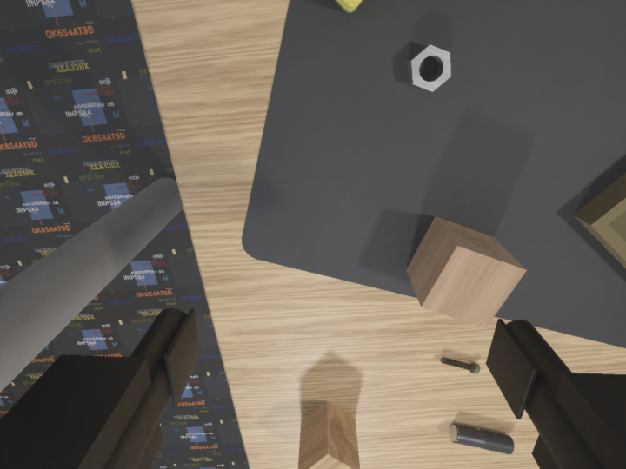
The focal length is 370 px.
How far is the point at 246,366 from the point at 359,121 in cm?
20.1

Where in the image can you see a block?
[462, 273]

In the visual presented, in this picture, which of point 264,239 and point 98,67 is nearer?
point 264,239

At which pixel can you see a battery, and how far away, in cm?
(481,439), 29.7 cm

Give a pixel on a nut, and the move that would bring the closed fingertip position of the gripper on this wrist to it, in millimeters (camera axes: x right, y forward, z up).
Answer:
(441, 70), offset (56, 62, 120)

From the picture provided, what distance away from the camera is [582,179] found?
0.218 m

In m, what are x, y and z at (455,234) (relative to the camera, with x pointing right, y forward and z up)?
(0.081, 0.208, 0.000)

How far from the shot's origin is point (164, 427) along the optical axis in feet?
4.104

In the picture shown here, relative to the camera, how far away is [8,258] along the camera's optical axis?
0.987 meters

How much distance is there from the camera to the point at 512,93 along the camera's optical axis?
0.654 feet

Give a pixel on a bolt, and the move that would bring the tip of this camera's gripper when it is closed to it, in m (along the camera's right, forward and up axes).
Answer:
(462,365), offset (0.101, 0.147, -0.062)

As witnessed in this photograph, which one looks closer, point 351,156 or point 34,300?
point 351,156

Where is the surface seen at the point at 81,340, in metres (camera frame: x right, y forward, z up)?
(-0.696, 1.100, -0.320)

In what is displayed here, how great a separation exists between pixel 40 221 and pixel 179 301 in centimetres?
40.3

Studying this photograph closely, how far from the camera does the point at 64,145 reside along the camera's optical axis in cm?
85.5

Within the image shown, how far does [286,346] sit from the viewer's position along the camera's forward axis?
27.8 cm

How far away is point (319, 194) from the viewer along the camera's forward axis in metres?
0.226

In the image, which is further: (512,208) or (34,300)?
(34,300)

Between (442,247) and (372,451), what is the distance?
0.220 metres

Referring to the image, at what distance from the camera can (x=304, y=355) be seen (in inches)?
11.06

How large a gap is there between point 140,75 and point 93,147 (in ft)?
0.687
